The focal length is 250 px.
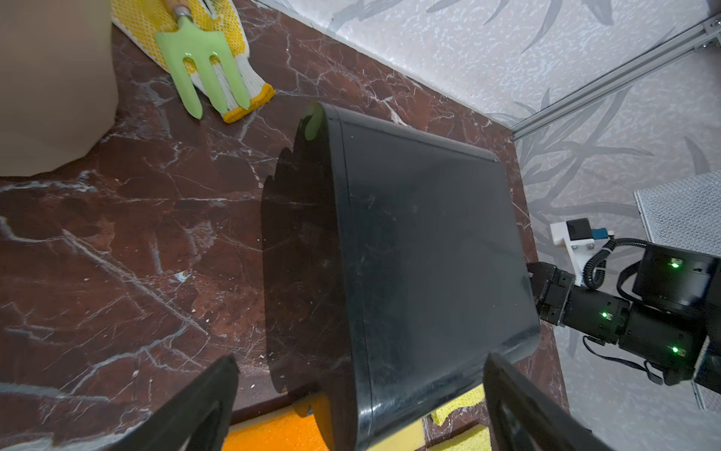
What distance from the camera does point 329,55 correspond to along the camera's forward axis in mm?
406

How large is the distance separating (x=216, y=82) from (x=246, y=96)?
0.033 m

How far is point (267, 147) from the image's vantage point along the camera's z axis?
31.8 centimetres

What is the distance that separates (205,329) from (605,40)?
2.707 ft

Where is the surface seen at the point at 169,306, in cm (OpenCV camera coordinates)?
(-17.6, 7.1, 23.4)

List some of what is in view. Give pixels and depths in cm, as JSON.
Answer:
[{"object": "green garden fork", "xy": [203, 66], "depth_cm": 28.4}, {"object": "black drawer cabinet", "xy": [429, 254], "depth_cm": 16.6}, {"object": "orange sponge", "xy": [273, 433], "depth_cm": 23.8}]

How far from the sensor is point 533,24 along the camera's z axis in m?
0.469

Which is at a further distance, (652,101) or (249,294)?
(652,101)

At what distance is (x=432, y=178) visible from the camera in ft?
0.603

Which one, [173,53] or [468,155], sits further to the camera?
[173,53]

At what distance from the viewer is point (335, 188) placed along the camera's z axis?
137mm

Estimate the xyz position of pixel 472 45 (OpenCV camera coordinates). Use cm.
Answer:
(22.5, -33.1, 49.9)

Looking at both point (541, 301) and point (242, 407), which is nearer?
point (242, 407)

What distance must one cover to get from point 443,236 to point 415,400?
3.73 inches

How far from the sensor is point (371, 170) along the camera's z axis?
154 millimetres

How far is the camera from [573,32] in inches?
19.21

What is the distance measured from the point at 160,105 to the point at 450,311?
1.093 ft

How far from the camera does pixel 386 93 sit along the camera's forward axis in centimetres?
46.1
